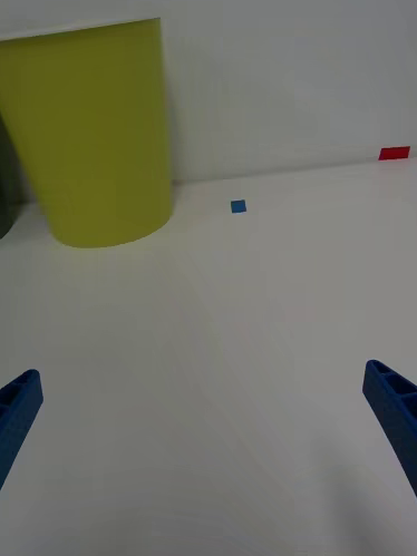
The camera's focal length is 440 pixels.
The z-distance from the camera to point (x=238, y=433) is 11.1 in.
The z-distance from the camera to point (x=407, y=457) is 4.8 in.
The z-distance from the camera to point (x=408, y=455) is 4.7 in.
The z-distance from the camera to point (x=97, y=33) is 15.0 in.
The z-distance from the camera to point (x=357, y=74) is 22.3 in.
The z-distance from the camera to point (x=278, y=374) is 12.5 in.
